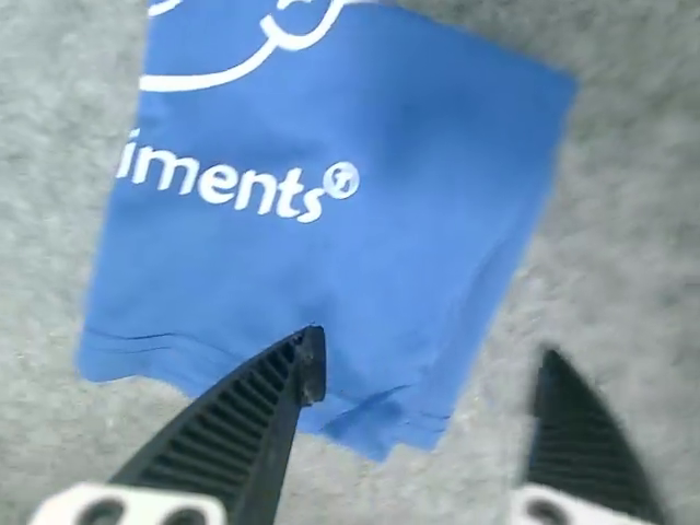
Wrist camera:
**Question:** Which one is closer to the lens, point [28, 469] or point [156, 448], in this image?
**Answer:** point [156, 448]

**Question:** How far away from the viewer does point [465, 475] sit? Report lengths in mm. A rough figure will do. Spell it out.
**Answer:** two hundred thirty millimetres

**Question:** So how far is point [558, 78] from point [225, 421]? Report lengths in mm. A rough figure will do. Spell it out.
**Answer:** one hundred fifty-seven millimetres

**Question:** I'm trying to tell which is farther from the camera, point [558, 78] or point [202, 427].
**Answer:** point [558, 78]

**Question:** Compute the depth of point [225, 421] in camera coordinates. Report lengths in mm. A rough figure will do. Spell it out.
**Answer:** ninety-five millimetres

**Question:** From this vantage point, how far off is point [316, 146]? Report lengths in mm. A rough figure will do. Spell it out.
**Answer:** one hundred ninety millimetres

